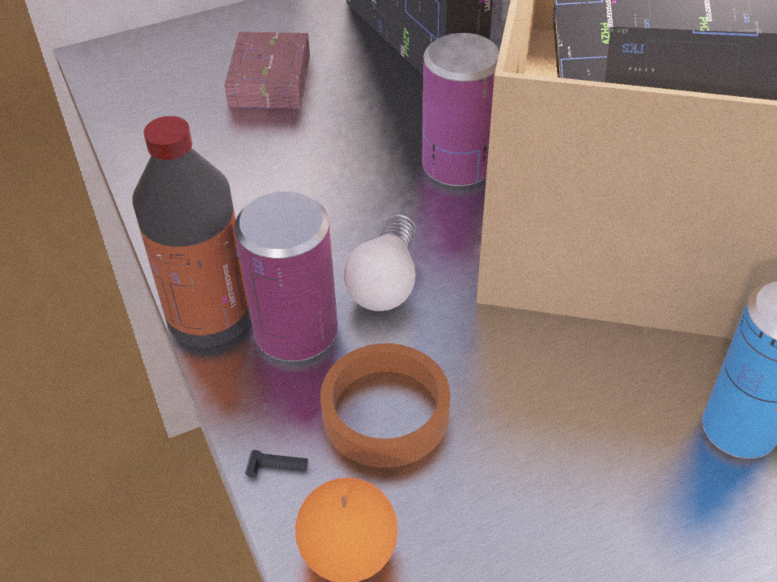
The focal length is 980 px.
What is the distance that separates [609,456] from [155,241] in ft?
1.155

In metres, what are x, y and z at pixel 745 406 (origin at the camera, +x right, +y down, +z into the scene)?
(0.235, 0.076, 0.642)

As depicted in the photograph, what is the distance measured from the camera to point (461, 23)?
919 millimetres

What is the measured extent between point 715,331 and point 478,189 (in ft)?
0.800

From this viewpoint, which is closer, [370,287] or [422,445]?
[422,445]

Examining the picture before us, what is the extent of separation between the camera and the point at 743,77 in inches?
25.76

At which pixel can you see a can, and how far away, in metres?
[458,107], 0.810 metres

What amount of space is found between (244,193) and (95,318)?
96.7 cm

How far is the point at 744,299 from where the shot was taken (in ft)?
2.374

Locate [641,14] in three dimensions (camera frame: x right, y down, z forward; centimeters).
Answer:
(20.6, -22.5, 79.5)

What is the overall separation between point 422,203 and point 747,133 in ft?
1.043

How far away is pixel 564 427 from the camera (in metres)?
0.705

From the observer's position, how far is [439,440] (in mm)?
695

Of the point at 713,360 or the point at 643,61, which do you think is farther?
the point at 713,360

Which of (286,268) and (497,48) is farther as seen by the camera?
(497,48)

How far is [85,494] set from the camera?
1.510 m

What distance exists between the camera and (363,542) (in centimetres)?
58.9

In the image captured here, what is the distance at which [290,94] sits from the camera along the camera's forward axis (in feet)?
3.102
